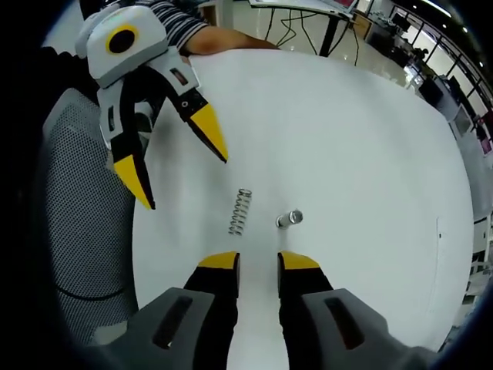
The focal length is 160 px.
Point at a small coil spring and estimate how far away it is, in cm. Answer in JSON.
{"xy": [243, 196], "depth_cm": 18.4}
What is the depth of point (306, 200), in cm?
18.8
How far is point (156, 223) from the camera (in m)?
0.18
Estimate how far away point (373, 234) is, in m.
0.17
